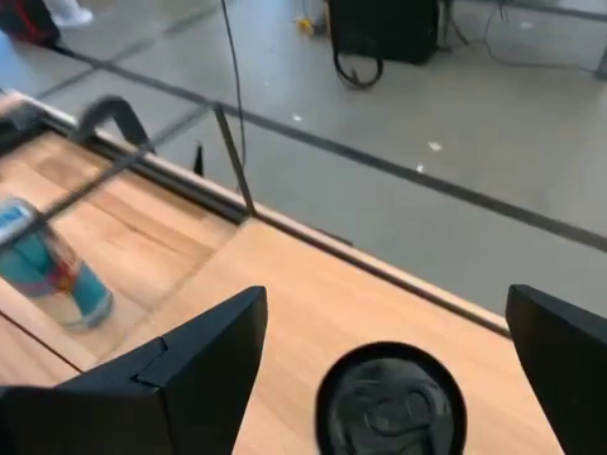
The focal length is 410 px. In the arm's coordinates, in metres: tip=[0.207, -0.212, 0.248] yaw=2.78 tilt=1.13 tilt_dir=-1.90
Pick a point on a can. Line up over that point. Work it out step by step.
Can: pixel (41, 266)
Going straight down, the gripper lands at: (393, 392)
Offset right in the image ≈ -0.280 m
Offset up in the image ≈ 0.147 m
Image right, in the arm's axes = (cos(yaw), sin(yaw)) = (cos(2.78), sin(2.78)) = (-0.935, 0.354)
Image up, in the arm's axes = (-sin(yaw), cos(yaw)) = (-0.354, -0.935)
Move = offset right · image right + offset up · image up = -0.280 · (-0.935, 0.354) + 0.147 · (-0.354, -0.935) = (0.210, -0.237) m
New position = tip + move = (0.207, -0.212) + (0.210, -0.237) = (0.417, -0.449) m
Length of the move = √(0.210² + (-0.237)²) = 0.317 m
Lined up already (within 0.02 m)? 0.317 ≥ 0.02, so no
